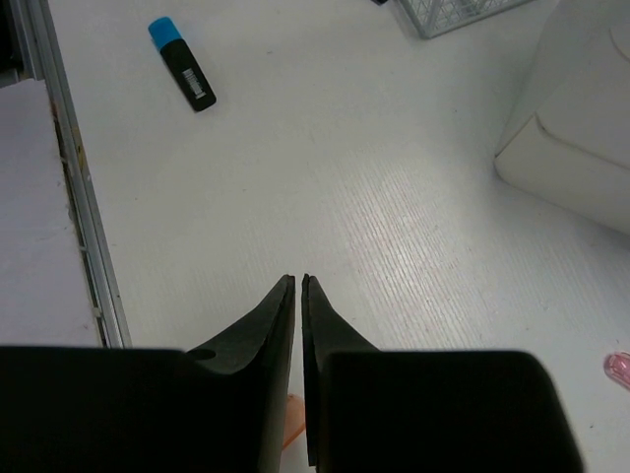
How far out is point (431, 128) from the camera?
35.1 centimetres

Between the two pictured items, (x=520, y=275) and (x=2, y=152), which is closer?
(x=520, y=275)

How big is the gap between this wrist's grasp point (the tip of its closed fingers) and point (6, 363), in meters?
0.118

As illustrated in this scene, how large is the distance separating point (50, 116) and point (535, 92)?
1.437ft

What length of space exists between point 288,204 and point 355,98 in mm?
121

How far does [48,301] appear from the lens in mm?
337

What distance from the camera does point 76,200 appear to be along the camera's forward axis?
362 mm

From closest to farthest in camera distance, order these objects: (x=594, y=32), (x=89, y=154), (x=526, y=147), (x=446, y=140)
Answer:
(x=594, y=32) < (x=526, y=147) < (x=446, y=140) < (x=89, y=154)

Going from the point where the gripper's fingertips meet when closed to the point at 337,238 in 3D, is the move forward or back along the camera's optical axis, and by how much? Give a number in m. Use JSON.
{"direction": "forward", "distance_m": 0.185}

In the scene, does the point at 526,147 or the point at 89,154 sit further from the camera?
the point at 89,154

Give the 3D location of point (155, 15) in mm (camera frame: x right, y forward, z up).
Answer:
(-168, 400, 238)

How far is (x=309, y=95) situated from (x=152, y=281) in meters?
0.225

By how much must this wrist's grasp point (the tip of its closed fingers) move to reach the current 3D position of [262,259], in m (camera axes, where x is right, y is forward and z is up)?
(-0.040, 0.187, 0.002)

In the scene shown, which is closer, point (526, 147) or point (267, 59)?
point (526, 147)

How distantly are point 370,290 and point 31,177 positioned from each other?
33.7 centimetres

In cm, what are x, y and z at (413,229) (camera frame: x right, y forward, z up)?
(8.5, 33.2, 1.1)

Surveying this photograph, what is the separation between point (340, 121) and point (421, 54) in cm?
10.5

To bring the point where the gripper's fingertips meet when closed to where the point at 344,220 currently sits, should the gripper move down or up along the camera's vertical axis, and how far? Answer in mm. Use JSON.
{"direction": "up", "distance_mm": 36}

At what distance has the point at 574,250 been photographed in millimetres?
318

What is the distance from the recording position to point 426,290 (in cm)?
32.0

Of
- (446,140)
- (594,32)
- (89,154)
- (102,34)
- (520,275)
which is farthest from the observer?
(102,34)

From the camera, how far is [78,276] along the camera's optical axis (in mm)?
340

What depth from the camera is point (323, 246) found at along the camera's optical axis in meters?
0.335

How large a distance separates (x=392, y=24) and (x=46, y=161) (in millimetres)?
363

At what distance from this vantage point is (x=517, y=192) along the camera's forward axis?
13.08 inches

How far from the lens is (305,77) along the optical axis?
0.371 meters

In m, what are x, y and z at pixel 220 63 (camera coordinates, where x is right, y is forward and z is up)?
(-0.095, 0.382, 0.178)
